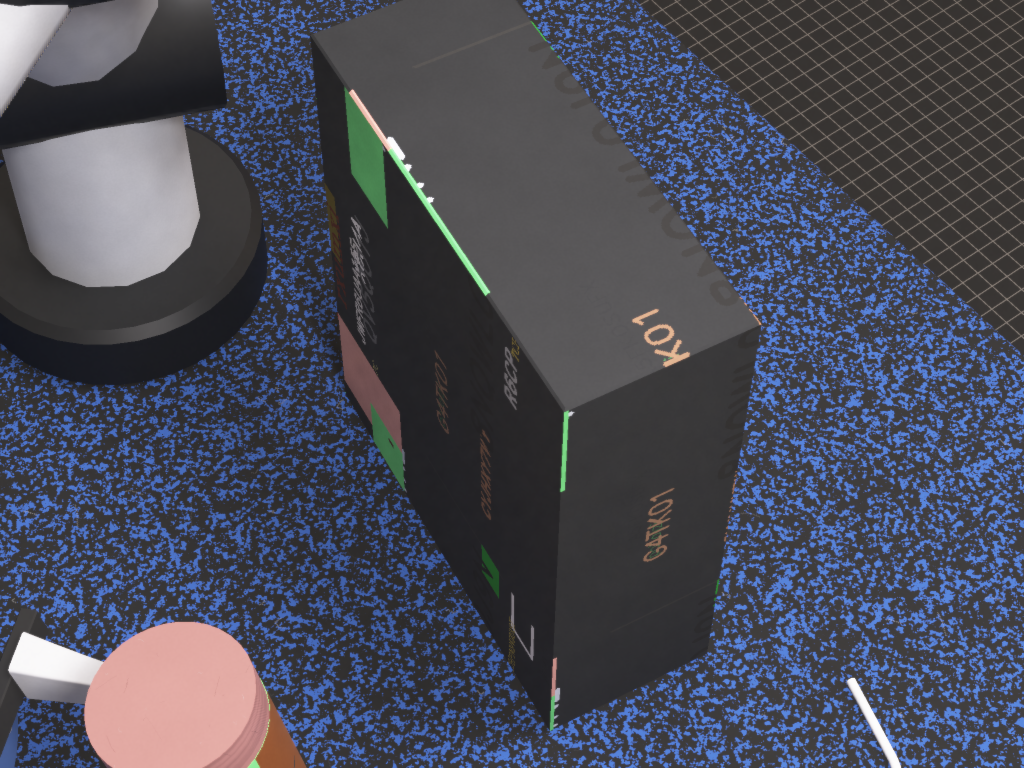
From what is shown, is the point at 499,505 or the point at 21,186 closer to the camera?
the point at 499,505

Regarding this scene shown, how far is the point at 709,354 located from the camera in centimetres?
63.2

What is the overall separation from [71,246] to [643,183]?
0.269m

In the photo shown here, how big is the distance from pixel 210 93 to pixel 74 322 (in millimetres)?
125

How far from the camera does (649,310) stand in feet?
2.086

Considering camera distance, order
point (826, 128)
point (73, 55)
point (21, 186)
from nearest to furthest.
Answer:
point (73, 55), point (21, 186), point (826, 128)

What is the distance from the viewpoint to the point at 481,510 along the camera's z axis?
2.439 feet

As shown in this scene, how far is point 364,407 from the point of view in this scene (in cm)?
84.3

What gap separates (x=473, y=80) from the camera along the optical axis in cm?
68.8

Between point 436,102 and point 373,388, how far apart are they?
164 mm

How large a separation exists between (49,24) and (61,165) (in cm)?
18.9

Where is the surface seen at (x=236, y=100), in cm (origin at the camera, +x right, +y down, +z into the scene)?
(-12.1, -12.5, 95.7)

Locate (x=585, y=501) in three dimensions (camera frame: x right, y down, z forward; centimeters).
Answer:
(2.2, 3.6, 66.2)

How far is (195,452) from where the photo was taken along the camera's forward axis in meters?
0.849

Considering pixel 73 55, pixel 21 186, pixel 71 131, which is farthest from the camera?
pixel 21 186

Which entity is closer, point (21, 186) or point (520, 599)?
point (520, 599)

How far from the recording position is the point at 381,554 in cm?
82.3

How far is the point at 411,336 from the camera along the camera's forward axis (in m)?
0.736

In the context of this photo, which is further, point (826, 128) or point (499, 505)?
point (826, 128)

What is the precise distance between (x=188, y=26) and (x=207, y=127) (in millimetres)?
206

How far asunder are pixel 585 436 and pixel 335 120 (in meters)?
0.153

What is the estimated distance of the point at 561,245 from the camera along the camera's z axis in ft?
2.131

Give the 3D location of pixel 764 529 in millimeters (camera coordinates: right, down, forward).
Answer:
(96, 56, 831)
